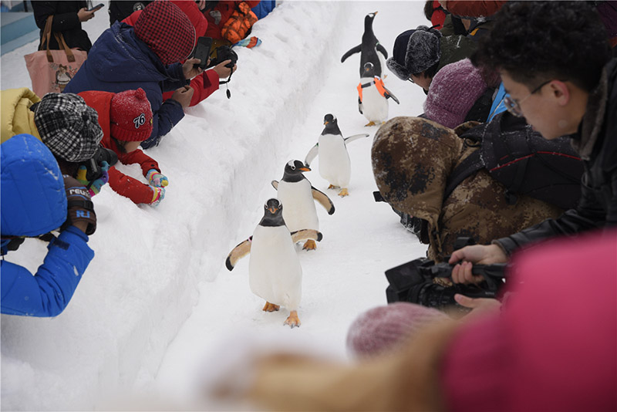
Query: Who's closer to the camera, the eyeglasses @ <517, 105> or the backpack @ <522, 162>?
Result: That would be the eyeglasses.
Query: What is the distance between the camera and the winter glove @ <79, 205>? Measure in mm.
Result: It's 2507 mm away.
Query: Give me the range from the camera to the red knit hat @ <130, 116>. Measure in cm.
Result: That's 342.4 cm.
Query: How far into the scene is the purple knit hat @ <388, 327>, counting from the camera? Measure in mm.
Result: 1581 mm or so.
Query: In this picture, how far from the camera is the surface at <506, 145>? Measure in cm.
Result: 254.4 cm or so.
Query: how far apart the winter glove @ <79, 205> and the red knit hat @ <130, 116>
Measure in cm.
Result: My estimate is 98.6 cm.
